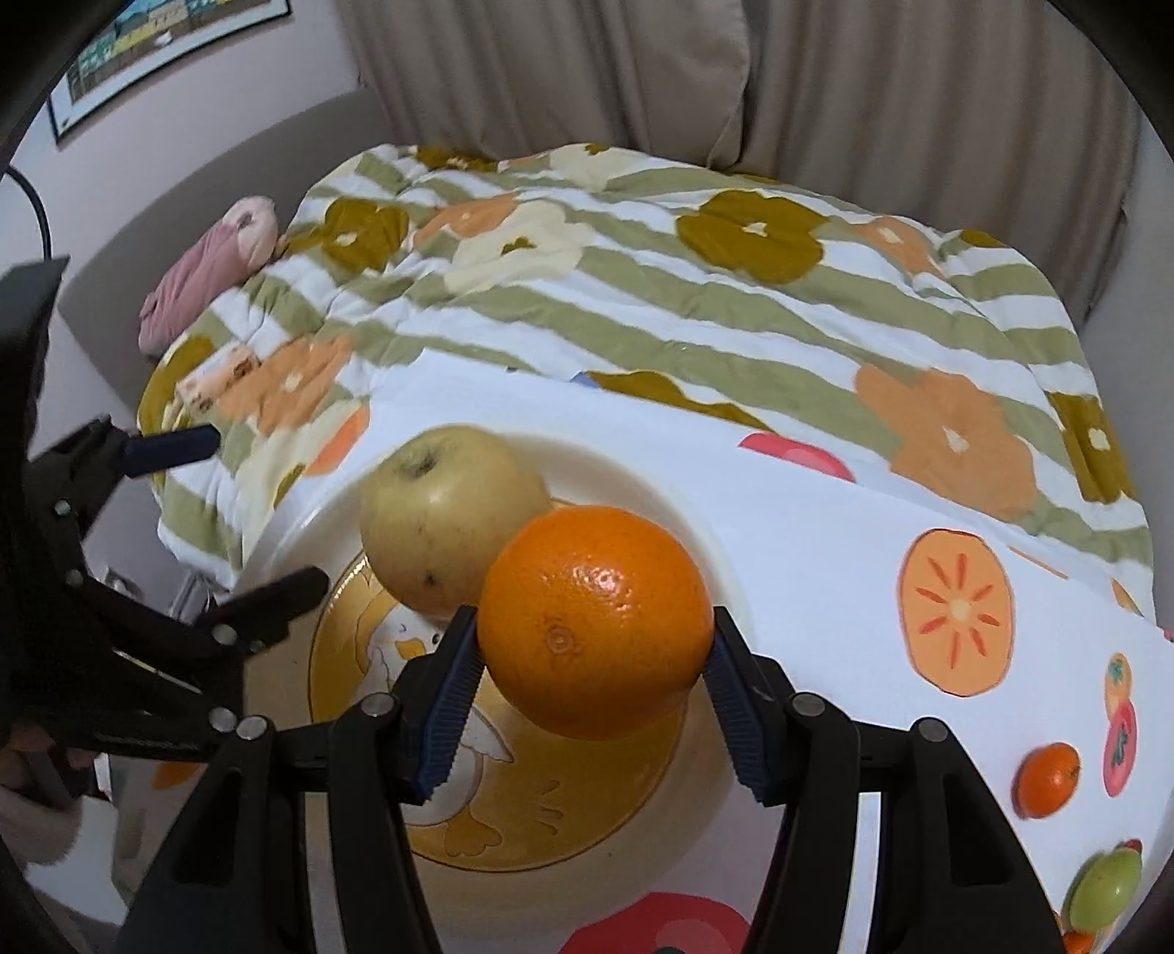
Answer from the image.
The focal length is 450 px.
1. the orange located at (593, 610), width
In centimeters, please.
Close to 5.6 centimetres.
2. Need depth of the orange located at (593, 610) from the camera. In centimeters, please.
It's roughly 9.4 centimetres from the lens.
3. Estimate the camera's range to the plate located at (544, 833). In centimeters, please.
Close to 12.7 centimetres.
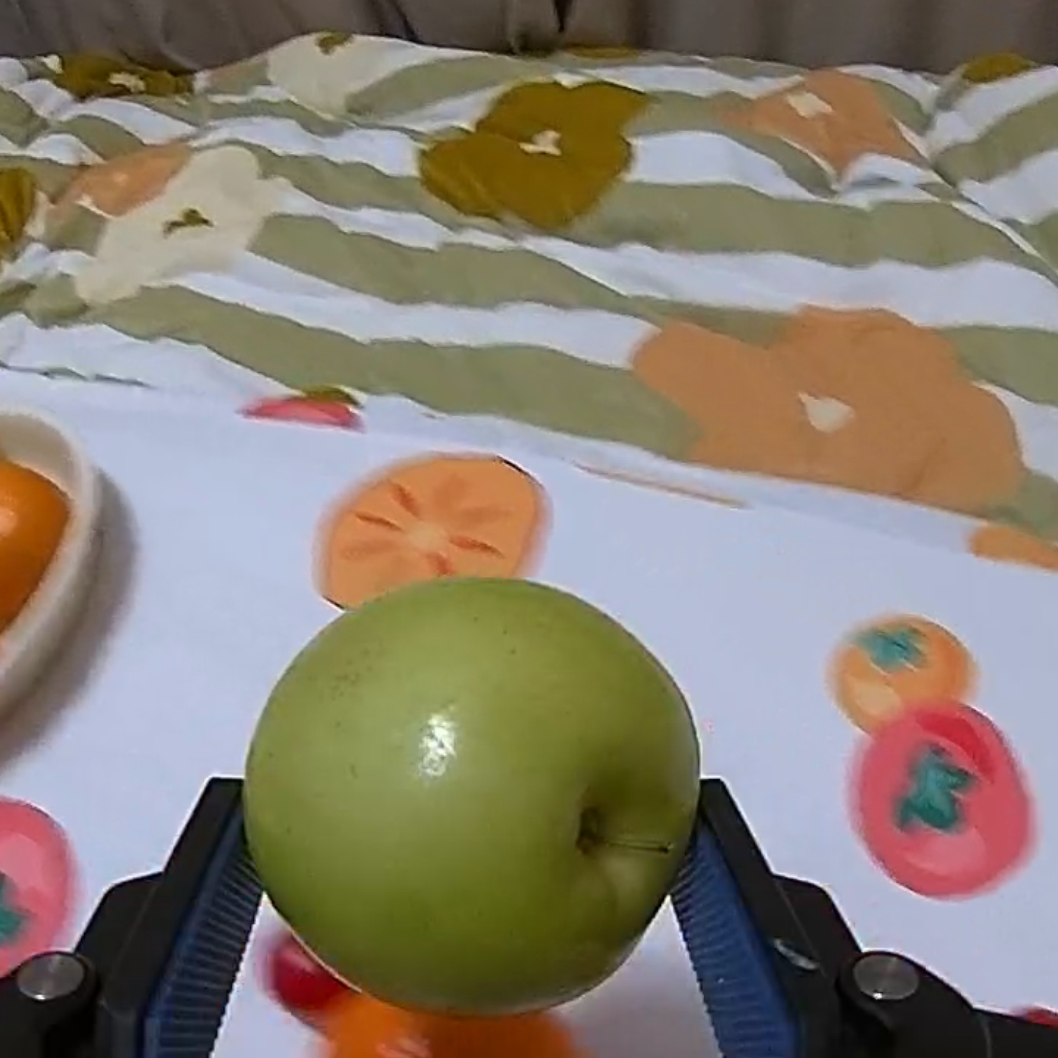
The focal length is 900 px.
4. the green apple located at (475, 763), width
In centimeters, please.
Close to 5.1 centimetres.
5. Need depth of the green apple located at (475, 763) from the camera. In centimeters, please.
It's roughly 8.6 centimetres from the lens.
